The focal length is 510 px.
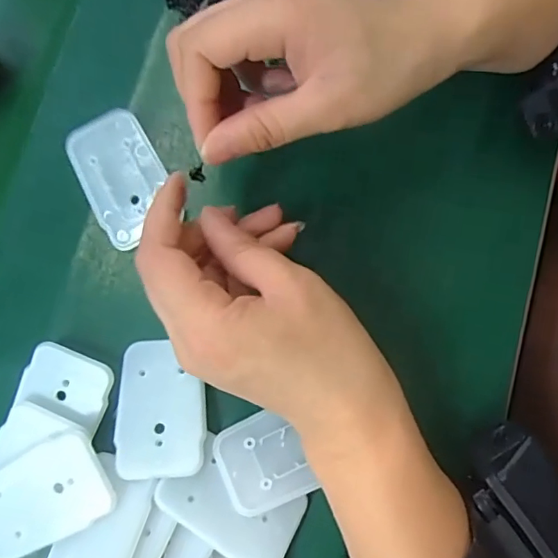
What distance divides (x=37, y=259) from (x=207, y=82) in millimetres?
149

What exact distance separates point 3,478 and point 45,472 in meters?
0.02

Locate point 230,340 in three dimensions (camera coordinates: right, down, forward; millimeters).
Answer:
(-18, 23, 189)

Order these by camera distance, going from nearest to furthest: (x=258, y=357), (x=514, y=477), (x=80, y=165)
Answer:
(x=258, y=357), (x=514, y=477), (x=80, y=165)

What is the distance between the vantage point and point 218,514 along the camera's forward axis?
0.807ft

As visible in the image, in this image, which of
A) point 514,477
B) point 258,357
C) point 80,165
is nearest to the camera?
point 258,357

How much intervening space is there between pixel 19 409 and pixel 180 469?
8.5 cm

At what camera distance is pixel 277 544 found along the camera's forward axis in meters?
0.25

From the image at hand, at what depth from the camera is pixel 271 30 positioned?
7.76 inches

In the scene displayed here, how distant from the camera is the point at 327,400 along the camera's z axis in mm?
192

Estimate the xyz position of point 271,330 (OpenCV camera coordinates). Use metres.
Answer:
(-0.003, 0.019, 0.189)

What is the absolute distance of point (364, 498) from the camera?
20.4 cm

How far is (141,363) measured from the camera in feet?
0.88

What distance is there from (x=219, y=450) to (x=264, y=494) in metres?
0.03

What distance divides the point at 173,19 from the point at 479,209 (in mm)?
215

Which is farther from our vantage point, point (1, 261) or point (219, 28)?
point (1, 261)

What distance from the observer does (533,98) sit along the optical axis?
0.26 metres

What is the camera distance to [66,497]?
0.790 ft

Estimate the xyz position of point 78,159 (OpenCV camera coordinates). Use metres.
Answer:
(-0.109, -0.065, 0.278)

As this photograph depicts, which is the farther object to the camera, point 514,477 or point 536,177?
point 536,177

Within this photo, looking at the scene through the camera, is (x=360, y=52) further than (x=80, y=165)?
No

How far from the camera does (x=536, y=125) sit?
0.871 feet

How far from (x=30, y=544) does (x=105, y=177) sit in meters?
0.19
